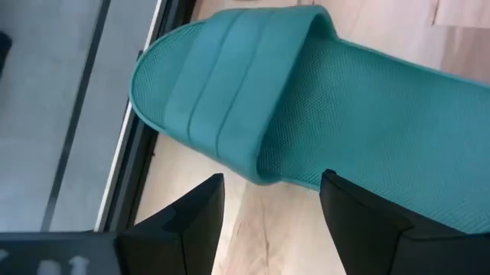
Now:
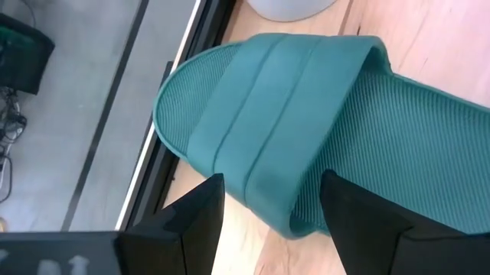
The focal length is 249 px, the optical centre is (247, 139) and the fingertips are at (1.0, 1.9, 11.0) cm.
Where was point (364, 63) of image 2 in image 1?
[310, 30]
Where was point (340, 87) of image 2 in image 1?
[290, 50]
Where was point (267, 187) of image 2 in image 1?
[235, 139]
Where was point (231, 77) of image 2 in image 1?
[198, 50]
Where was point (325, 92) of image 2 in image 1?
[278, 56]
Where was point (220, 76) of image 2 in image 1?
[189, 51]
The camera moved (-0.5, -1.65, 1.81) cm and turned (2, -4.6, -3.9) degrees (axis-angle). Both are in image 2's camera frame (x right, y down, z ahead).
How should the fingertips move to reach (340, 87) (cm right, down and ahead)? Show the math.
In image 1: (290, 50)
Lens distortion: small
With the camera's turn undone = (290, 50) rotated by (-2, 4.6, 3.9) degrees = (316, 62)
Parallax in y = 62 − 87 = -25 px
Pixels from centre = 62 − 139 = -77 px
Depth = (focal length × move down − pixels from centre × move ahead) ÷ parallax = (249 × (-1.65) − (-77) × 1.81) ÷ (-25) = (-410.85 − (-139.37)) ÷ (-25) = -271.48 ÷ (-25) = 10.9 cm
Right of the camera = (x − centre x) × depth ÷ focal length = (340 − 247) × 10.9 ÷ 249 = 4.1 cm
Down from the camera = (y − centre y) × depth ÷ focal length = (87 − 139) × 10.9 ÷ 249 = -2.3 cm
Offset = (right, down, depth) − fingertips = (4.1, -2.3, 10.9) − (1.0, 1.9, 11.0) = (3.1, -4.2, -0.1) cm
Between the fingers? no
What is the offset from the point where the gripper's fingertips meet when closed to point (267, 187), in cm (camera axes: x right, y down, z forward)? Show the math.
In image 1: (235, 139)
Lens distortion: small
With the camera's turn undone = (235, 139) rotated by (-2, 4.6, 3.9) degrees = (255, 148)
Parallax in y = 148 − 187 = -39 px
Pixels from centre = 148 − 139 = 9 px
Depth = (focal length × move down − pixels from centre × move ahead) ÷ parallax = (249 × (-1.65) − 9 × 1.81) ÷ (-39) = (-410.85 − 16.29) ÷ (-39) = -427.14 ÷ (-39) = 11.0 cm
Right of the camera = (x − centre x) × depth ÷ focal length = (267 − 247) × 11.0 ÷ 249 = 0.9 cm
Down from the camera = (y − centre y) × depth ÷ focal length = (187 − 139) × 11.0 ÷ 249 = 2.1 cm
Offset = (right, down, depth) − fingertips = (0.9, 2.1, 11.0) − (1.0, 1.9, 11.0) = (-0.1, 0.2, 0.0) cm
Between the fingers? yes
